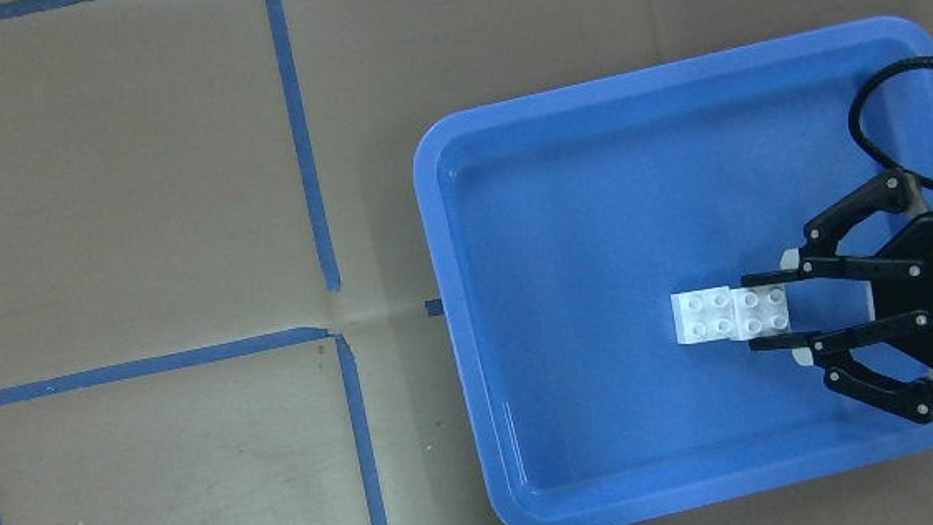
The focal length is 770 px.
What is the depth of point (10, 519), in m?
0.49
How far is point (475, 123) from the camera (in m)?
0.47
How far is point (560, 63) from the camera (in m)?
0.50
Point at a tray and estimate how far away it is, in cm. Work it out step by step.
Pixel: (585, 203)
Edges: (664, 66), (763, 490)
Size in pixels = √((763 − 664)² + (490 − 66)²) = 435 px
True size ≈ 26.6 cm
Distance = focal length × true size / size in pixels = 770 × 26.6 / 435 = 47.1 cm
